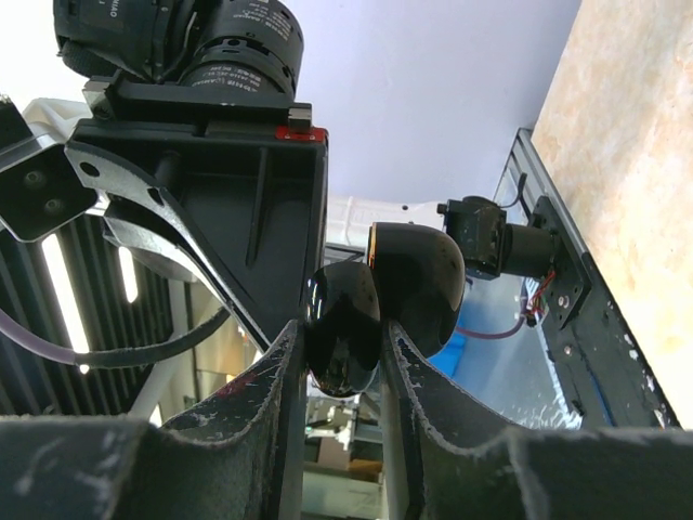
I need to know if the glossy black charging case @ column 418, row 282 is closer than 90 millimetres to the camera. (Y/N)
N
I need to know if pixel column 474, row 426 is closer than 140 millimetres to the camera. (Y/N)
Y
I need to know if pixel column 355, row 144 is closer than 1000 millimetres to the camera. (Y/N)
Y
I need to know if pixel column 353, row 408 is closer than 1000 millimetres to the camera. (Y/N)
N
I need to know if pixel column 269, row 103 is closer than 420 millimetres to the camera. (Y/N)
Y
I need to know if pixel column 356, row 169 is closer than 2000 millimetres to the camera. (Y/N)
Y
